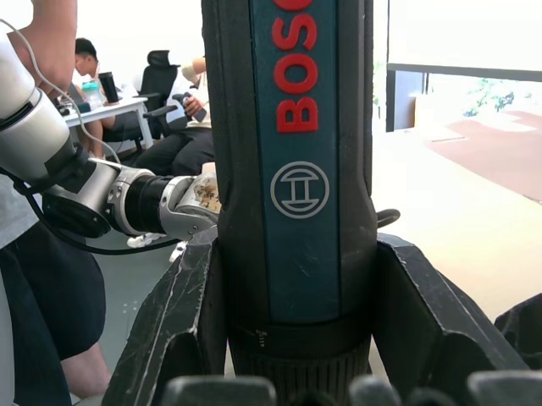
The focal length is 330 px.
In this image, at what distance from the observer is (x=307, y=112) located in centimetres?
6.5

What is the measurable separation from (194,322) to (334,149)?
42mm

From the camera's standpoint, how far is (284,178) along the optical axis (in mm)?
67

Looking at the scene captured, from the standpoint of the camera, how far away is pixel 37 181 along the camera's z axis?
29.6 centimetres

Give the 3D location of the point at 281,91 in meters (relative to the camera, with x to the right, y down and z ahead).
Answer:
(0.002, -0.021, 0.064)

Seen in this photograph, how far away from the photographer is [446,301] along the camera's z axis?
6.1 centimetres

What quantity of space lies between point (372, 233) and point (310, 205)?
0.018m

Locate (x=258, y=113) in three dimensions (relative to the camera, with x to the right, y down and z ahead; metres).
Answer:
(-0.003, -0.017, 0.065)

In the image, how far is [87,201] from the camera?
0.977ft

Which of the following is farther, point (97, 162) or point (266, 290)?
point (97, 162)

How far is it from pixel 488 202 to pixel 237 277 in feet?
1.314

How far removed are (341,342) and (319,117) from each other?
0.168 ft

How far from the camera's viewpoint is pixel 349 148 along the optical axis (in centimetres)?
6.7

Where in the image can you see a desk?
[125,105]

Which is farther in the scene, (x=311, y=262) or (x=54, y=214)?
(x=54, y=214)

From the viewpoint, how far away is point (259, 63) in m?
0.063

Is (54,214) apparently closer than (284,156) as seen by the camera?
No

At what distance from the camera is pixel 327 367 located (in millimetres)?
78
